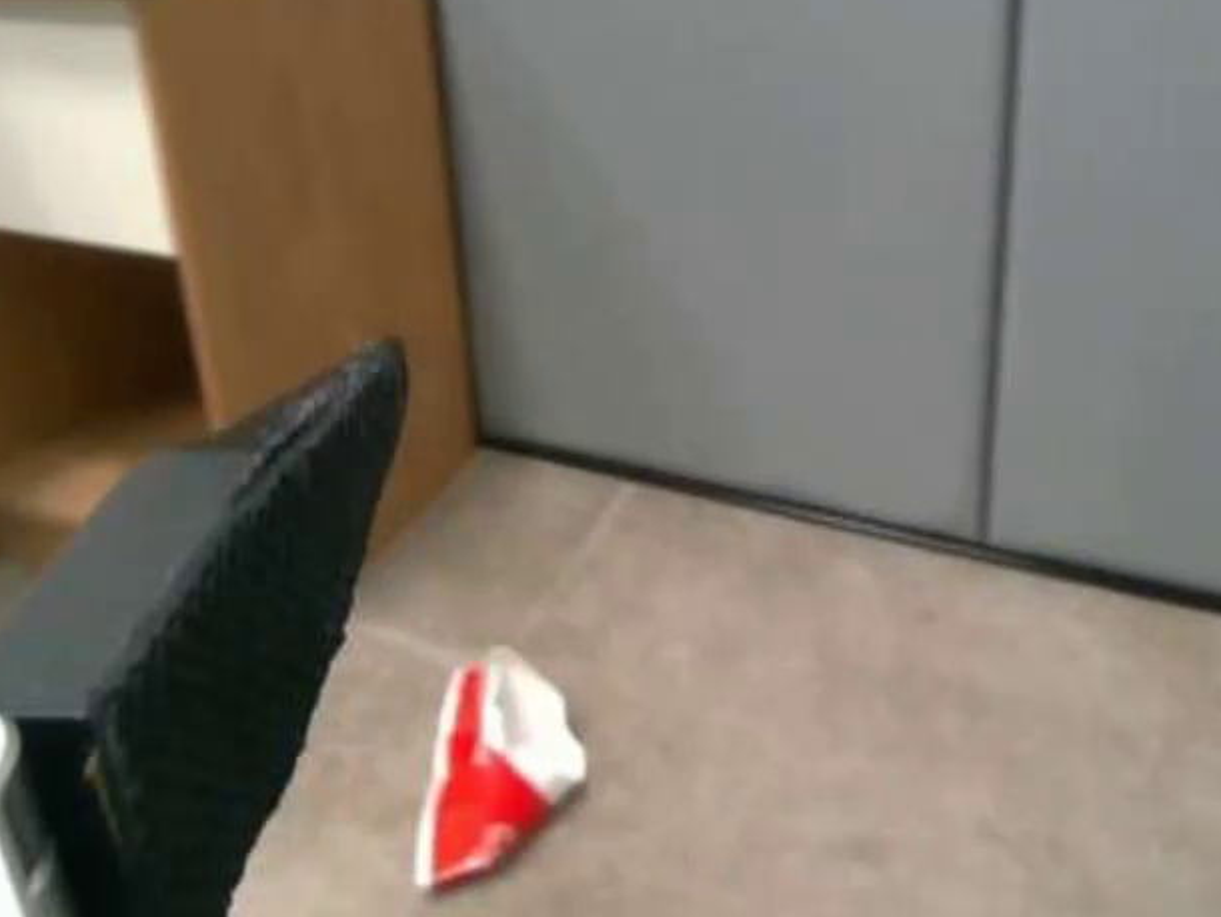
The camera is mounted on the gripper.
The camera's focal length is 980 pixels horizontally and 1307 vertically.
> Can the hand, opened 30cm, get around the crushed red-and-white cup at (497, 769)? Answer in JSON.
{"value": true}
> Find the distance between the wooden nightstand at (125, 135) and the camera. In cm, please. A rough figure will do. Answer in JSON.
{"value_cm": 72}
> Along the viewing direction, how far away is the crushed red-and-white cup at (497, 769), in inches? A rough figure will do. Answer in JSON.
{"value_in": 28}
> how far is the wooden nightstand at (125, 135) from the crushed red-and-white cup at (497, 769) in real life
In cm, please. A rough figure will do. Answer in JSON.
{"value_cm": 45}
